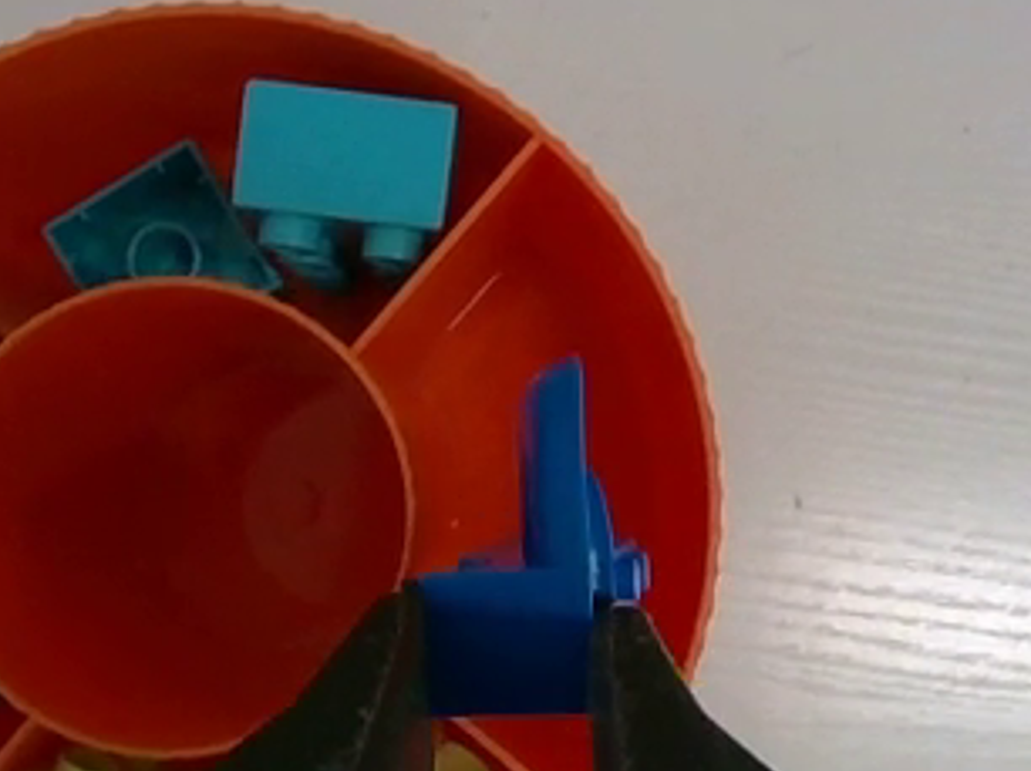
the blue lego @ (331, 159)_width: 3.0 cm
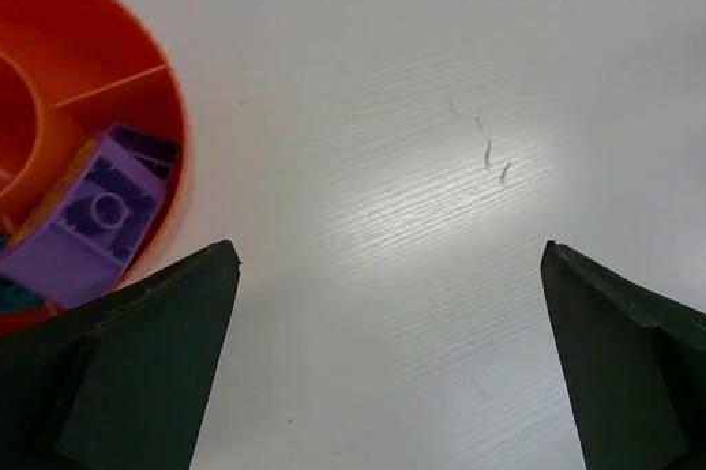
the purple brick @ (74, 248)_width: 3.4 cm
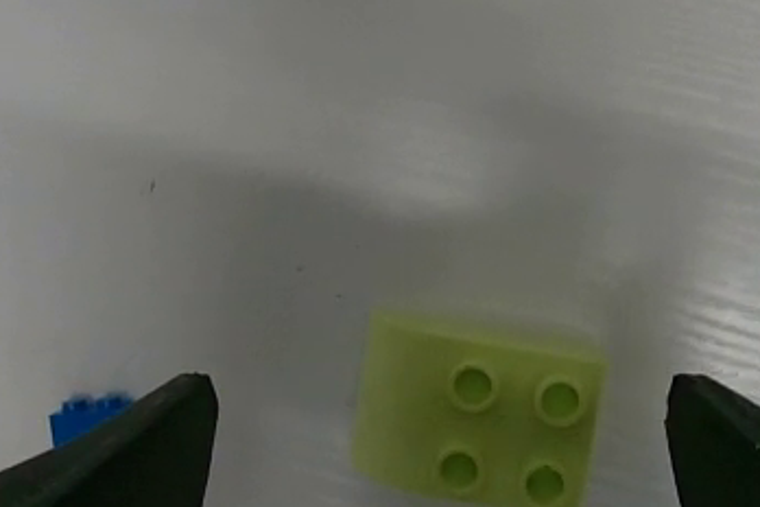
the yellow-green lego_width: 3.2 cm
